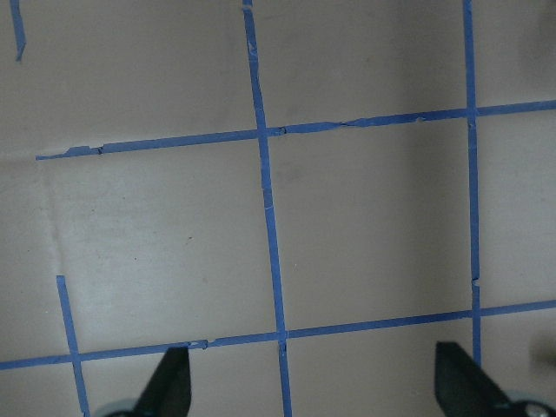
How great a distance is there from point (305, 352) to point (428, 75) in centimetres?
35.5

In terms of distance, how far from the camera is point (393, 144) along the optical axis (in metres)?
0.459

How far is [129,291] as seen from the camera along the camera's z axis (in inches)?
18.47

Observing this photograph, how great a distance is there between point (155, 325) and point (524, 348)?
18.02 inches

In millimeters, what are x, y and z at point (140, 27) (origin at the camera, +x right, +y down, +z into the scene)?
(-152, -191, 428)

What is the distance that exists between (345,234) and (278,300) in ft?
0.368

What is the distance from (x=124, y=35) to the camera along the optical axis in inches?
16.87

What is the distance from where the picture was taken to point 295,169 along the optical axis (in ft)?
1.502

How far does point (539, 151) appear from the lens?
468 millimetres

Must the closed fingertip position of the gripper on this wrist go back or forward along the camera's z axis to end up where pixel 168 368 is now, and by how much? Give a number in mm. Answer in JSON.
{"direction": "back", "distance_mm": 32}

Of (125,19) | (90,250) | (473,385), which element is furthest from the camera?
(90,250)

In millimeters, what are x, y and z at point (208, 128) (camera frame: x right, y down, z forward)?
(-82, -87, 447)

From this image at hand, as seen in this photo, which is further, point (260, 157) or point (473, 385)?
point (260, 157)

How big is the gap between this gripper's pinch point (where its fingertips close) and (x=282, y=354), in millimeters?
352

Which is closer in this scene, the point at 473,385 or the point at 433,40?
the point at 473,385

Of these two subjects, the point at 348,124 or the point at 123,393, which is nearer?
the point at 348,124

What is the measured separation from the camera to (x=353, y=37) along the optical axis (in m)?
0.440

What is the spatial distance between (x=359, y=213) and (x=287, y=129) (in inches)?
4.99

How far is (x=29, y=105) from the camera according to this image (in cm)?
43.4

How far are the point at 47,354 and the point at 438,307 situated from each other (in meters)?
0.473

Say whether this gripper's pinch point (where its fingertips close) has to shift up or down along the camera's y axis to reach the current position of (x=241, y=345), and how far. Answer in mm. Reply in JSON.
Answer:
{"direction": "down", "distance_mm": 109}

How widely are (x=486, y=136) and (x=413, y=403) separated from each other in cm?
34.1

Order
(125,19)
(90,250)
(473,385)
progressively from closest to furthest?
(473,385) → (125,19) → (90,250)

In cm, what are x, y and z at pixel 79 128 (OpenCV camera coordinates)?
(-22.3, -8.5, 44.0)

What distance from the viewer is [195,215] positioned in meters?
0.460

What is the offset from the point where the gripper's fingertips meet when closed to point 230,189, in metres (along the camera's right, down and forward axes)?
(-0.071, -0.078, 0.298)

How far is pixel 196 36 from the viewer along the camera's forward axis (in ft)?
1.418
